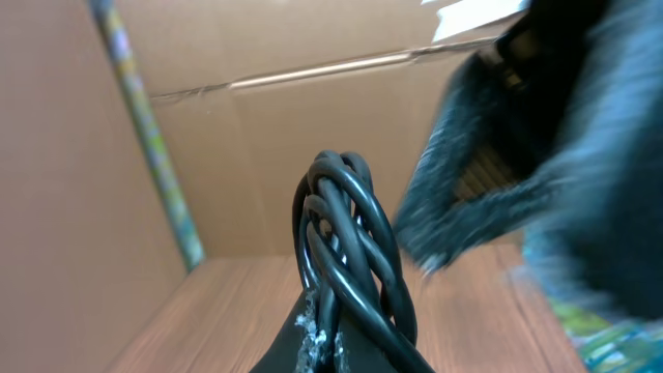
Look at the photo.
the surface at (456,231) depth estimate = 10 cm.
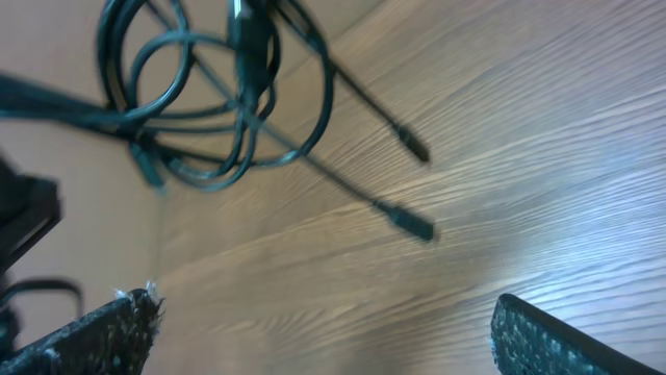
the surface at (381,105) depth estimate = 60 cm.
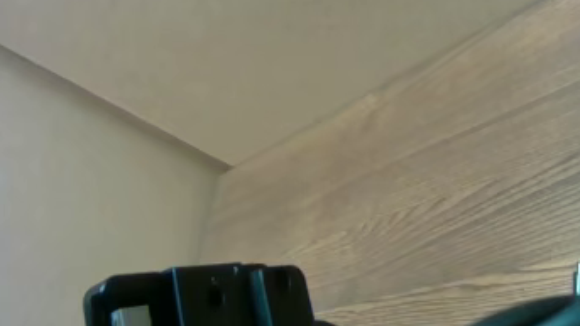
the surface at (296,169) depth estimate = 103 cm.
